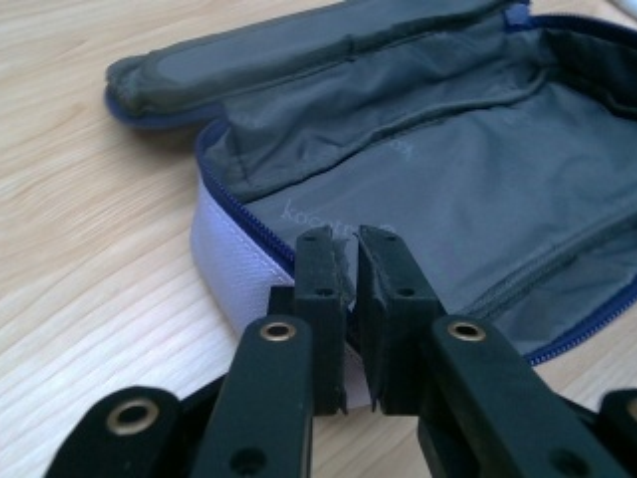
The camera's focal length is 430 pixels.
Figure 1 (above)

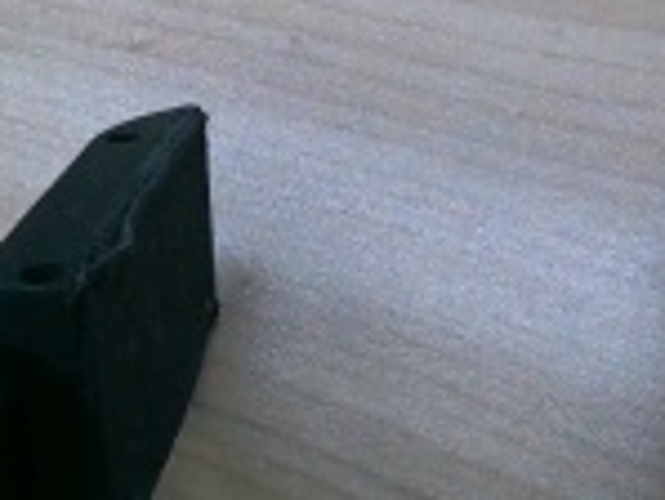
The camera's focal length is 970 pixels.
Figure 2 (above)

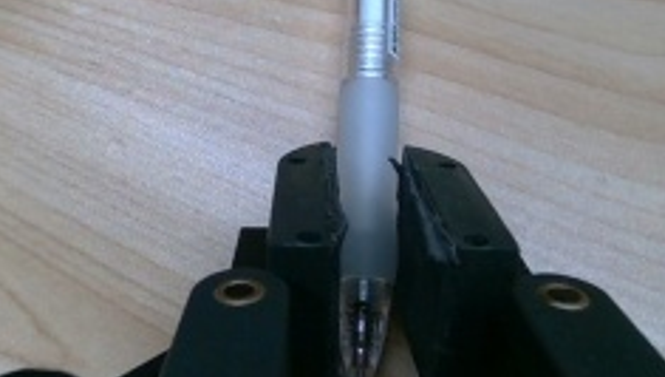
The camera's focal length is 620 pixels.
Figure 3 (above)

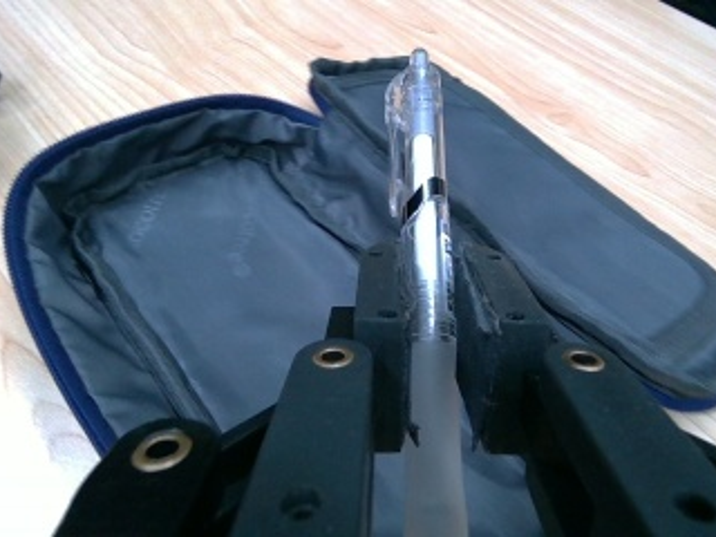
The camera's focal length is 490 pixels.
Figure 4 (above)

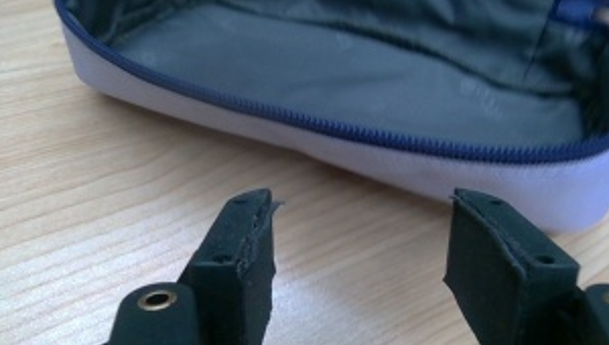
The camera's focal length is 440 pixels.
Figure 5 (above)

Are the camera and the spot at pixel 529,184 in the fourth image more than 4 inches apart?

yes

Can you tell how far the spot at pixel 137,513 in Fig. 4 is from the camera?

2.0 inches

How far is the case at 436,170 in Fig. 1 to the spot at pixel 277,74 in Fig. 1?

3.3 inches

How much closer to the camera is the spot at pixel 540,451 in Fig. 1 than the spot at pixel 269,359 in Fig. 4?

5.2 inches

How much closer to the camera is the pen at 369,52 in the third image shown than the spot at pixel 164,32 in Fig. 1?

6.0 inches

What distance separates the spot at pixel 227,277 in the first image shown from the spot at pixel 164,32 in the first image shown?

8.0 inches

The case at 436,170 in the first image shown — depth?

7.9 inches

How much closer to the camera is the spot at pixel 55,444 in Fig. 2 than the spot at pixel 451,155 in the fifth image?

1.8 inches

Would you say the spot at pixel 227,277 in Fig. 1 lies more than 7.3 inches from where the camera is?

no

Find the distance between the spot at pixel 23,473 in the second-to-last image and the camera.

6.5 inches

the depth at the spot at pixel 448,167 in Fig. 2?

4.5 inches

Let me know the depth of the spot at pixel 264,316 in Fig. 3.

2.6 inches

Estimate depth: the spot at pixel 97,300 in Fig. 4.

7.3 inches

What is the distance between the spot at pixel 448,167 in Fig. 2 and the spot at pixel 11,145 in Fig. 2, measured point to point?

2.1 inches

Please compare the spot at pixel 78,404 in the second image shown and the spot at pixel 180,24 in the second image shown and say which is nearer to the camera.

the spot at pixel 78,404 in the second image shown

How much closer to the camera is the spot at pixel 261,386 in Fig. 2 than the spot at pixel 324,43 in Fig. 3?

1.1 inches

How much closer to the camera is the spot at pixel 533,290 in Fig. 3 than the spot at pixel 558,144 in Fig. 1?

5.7 inches

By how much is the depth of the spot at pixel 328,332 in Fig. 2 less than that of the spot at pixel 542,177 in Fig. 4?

4.2 inches

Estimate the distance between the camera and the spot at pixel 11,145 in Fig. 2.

4.7 inches

